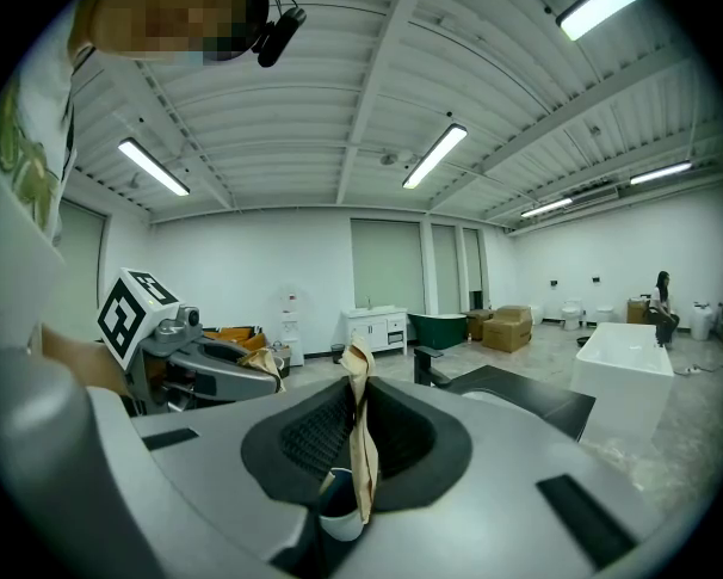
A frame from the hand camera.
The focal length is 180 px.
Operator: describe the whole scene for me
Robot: this is a fisheye view of a big white room with a metal ceiling and long strip lights. There are bathroom fixtures around, including tubs, toilets and a white vanity cabinet, plus some cardboard boxes. A person with long dark hair is over on the right, and another gripper with a black and white marker cube is on the left.
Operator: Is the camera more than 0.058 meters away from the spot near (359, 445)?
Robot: Yep
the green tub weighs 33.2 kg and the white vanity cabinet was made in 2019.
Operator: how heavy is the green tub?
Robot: 33.2 kg
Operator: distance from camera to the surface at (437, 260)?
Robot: 4.25 meters.
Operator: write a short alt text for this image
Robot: a fisheye gripper view of a bright white room with bathroom fixtures and cardboard boxes.
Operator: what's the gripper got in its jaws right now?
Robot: it's holding a thin, crinkled tan piece of something that looks like paper or cloth.
